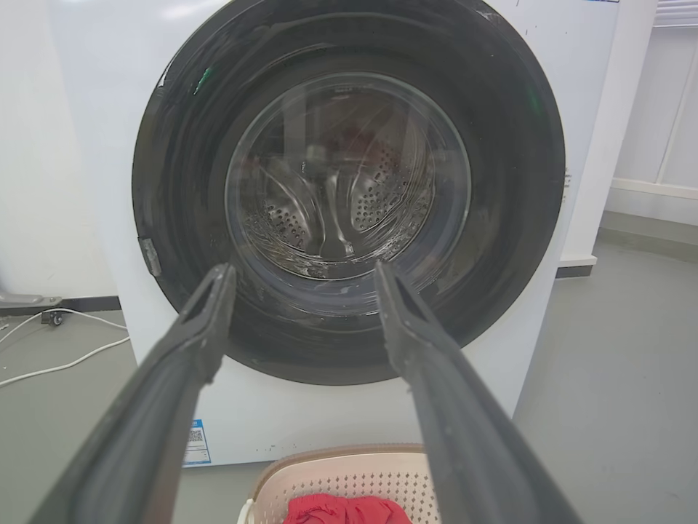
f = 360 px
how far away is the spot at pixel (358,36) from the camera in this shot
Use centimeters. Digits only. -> 34.7
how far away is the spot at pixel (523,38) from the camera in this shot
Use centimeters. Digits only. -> 39.9
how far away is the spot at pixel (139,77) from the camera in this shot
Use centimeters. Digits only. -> 34.7
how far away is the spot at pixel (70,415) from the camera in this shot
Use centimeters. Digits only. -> 73.1
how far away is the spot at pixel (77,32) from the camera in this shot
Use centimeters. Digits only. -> 31.8
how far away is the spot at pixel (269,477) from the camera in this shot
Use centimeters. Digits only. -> 48.0
